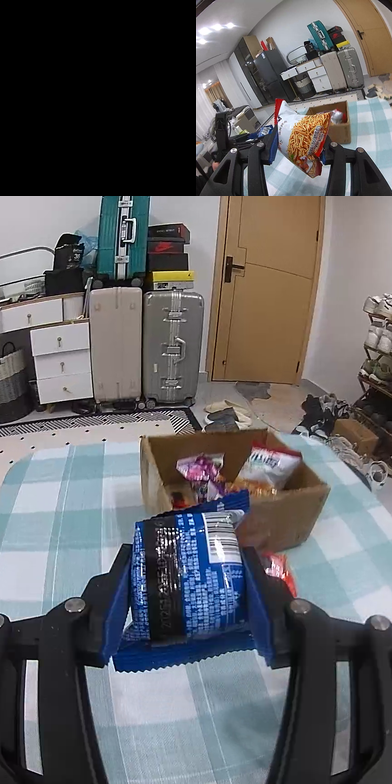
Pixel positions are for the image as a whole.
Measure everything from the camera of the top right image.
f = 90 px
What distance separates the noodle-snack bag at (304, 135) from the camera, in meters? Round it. 0.08 meters
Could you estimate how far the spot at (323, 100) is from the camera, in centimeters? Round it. 191 centimeters
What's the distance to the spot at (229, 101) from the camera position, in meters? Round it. 3.40 meters
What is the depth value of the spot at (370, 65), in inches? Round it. 65 inches
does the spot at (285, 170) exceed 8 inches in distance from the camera Yes
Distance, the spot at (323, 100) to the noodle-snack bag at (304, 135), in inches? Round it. 76 inches
